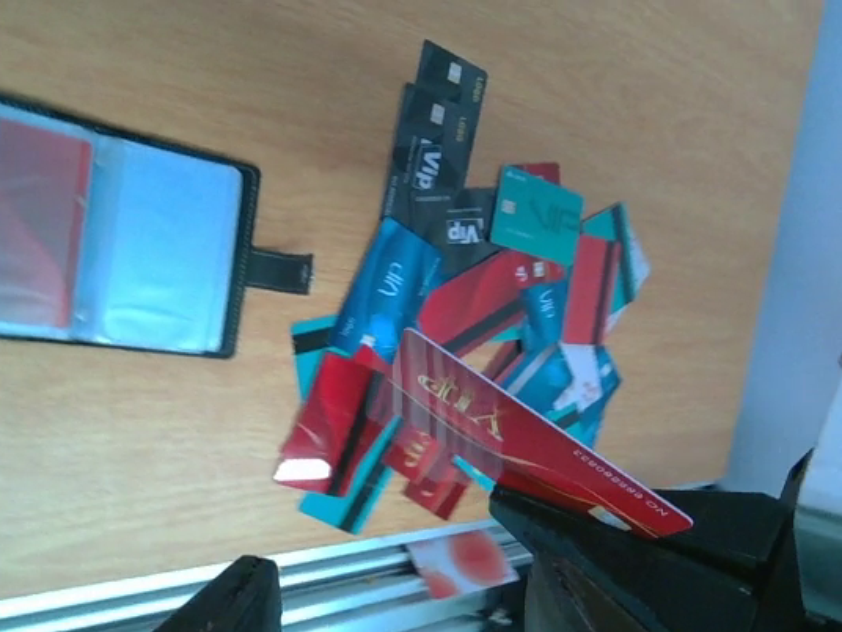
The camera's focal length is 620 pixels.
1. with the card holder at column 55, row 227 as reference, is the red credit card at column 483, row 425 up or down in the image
Down
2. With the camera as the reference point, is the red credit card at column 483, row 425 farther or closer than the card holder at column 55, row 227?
Closer
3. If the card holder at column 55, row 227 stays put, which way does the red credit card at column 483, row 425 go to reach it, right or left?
Left
